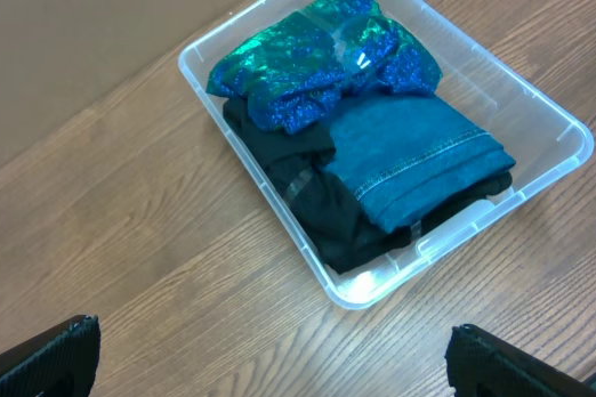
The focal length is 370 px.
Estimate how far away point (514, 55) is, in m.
0.521
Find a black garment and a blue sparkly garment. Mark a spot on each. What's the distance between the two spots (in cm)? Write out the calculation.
Black garment: at (349, 241), depth ≈ 39.6 cm
Blue sparkly garment: at (337, 51), depth ≈ 40.6 cm
Gap across the image ≈ 20.7 cm
Depth gap = 40.6 − 39.6 = 1.0 cm
Straight-line distance = √(gap across the image² + depth gap²) = √(20.7² + 1.0²) = 20.7 cm
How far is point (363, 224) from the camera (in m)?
0.402
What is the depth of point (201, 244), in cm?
51.9
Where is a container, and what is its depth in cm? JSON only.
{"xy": [547, 140], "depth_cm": 36.2}
